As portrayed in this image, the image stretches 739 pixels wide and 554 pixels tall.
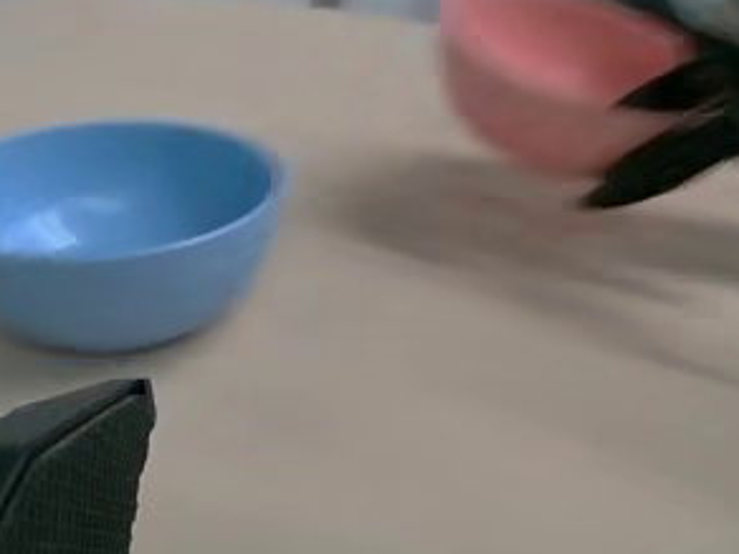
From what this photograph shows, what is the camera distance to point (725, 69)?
1.254 ft

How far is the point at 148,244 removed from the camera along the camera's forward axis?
0.418 m

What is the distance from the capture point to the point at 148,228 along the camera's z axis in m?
0.419

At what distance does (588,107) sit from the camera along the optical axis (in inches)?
16.06

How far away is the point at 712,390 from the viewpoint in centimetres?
34.2

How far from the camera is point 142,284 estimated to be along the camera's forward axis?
328 millimetres

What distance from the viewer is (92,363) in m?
0.345

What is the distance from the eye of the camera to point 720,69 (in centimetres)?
38.4

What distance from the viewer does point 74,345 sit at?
0.341 metres
